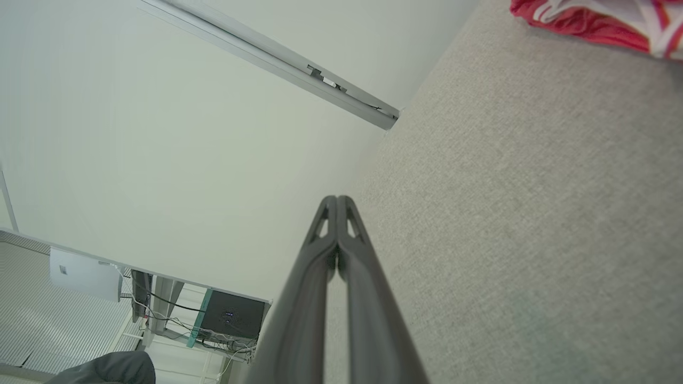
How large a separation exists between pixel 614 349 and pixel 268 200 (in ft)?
2.761

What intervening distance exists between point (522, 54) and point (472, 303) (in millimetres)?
192

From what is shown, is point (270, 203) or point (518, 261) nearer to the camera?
point (518, 261)

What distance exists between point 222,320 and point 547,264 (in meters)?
2.351

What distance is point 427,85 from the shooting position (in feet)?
1.138

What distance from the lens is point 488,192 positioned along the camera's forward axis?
0.182m

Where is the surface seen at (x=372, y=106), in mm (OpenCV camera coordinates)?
(84, -215, 684)

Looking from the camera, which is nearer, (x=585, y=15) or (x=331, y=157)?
(x=585, y=15)

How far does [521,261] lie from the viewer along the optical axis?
0.147 metres

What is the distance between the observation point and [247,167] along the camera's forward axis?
78.4cm

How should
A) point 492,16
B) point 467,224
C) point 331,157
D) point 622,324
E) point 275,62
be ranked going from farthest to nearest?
point 331,157, point 275,62, point 492,16, point 467,224, point 622,324

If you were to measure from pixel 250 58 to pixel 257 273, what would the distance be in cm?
86.3

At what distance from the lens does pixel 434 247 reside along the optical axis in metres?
0.209

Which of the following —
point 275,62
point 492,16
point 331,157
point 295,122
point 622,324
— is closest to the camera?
point 622,324

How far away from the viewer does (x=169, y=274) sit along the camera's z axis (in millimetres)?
1126

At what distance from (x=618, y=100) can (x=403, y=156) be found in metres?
0.198

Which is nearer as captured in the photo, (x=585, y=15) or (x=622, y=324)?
(x=622, y=324)

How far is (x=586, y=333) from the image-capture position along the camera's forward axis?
111mm

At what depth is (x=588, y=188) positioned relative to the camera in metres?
0.129

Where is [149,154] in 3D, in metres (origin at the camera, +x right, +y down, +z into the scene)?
(-0.566, -0.100, 0.759)

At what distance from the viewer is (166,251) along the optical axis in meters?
1.027

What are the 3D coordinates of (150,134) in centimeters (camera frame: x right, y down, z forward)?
(-53.3, -15.2, 71.9)

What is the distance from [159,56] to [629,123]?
79.0 centimetres
